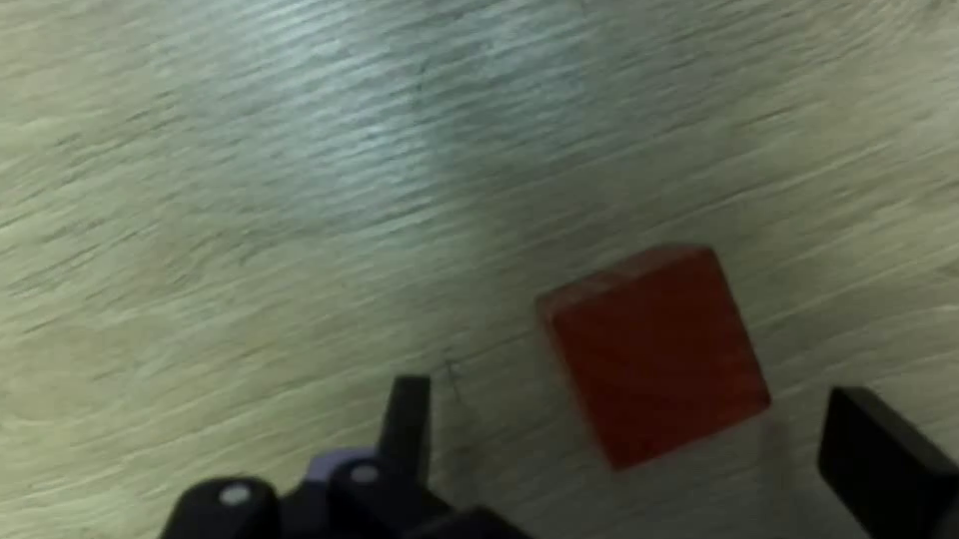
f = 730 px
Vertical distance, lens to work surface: 7.6 in
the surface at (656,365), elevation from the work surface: 1.0 in
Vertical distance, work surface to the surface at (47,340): 0.0 in
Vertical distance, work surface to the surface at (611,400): 1.0 in
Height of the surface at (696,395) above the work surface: 1.0 in
